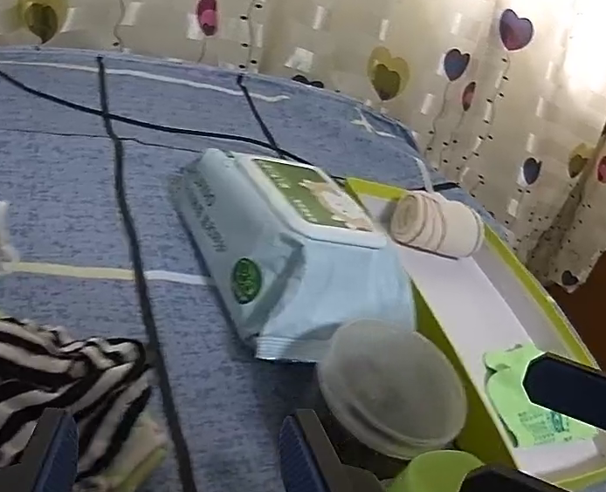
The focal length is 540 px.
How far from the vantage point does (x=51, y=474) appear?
0.276 feet

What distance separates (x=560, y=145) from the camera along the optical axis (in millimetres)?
883

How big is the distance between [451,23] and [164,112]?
418 millimetres

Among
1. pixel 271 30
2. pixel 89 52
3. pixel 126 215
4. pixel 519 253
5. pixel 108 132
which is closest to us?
pixel 126 215

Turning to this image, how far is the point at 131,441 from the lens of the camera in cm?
17.7

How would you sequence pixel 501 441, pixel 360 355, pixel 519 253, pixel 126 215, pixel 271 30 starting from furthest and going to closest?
pixel 519 253
pixel 271 30
pixel 126 215
pixel 501 441
pixel 360 355

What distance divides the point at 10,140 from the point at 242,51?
376mm

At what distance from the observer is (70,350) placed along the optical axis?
165 mm

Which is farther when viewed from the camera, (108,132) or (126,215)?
(108,132)

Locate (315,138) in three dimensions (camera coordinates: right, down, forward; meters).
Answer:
(0.016, -0.114, 0.564)

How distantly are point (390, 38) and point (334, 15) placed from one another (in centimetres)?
11.4

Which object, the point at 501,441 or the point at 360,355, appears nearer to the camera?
the point at 360,355

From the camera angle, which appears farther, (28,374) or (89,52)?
(89,52)

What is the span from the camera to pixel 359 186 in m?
0.452

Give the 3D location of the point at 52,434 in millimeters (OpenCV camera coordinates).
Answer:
(-49, 38, 94)

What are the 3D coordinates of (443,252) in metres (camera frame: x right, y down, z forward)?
(0.122, 0.004, 0.455)

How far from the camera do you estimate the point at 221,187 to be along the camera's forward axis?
31.3 centimetres

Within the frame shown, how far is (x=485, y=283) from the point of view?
466 mm

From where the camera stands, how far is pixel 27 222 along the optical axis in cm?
28.9

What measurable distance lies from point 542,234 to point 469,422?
2.864 feet

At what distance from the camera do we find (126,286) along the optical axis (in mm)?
283

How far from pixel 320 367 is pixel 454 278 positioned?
261mm

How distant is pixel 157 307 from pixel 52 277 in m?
0.059
